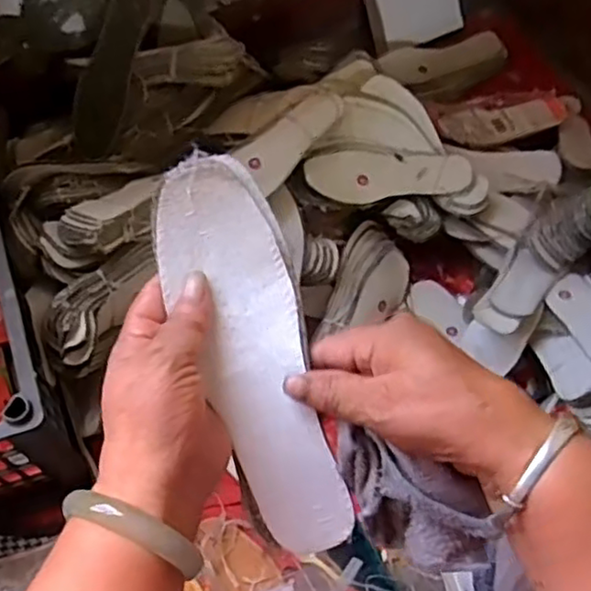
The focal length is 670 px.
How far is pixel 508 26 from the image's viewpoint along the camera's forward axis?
130.7cm

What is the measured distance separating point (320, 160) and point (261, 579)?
0.527 meters

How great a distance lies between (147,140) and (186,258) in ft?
2.103

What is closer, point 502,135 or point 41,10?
point 41,10

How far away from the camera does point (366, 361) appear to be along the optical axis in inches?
13.56

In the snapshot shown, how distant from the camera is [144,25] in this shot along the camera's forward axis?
3.013 ft

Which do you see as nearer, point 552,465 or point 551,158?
point 552,465

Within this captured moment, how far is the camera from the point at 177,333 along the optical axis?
33.4cm

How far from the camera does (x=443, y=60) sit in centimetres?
118.7

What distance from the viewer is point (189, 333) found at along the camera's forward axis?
337 mm

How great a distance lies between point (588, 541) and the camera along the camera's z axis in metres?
0.286

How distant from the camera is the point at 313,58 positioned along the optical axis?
96.2cm

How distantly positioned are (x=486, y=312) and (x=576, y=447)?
1.637ft

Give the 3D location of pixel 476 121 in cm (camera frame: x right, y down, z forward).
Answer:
(26.4, -25.1, 105.2)

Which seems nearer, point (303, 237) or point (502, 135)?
point (303, 237)

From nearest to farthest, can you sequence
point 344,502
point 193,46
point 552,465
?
point 552,465
point 344,502
point 193,46

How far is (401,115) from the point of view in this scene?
37.65 inches

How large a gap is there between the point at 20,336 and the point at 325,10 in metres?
0.828

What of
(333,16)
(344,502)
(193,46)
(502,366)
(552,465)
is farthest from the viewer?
(333,16)

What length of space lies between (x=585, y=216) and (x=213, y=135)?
0.489 meters

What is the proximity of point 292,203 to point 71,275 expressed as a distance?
11.43 inches

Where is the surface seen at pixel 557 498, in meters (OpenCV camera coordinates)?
(0.115, 0.090, 0.293)

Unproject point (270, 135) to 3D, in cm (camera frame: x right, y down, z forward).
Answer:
(-3.3, -19.7, 86.9)
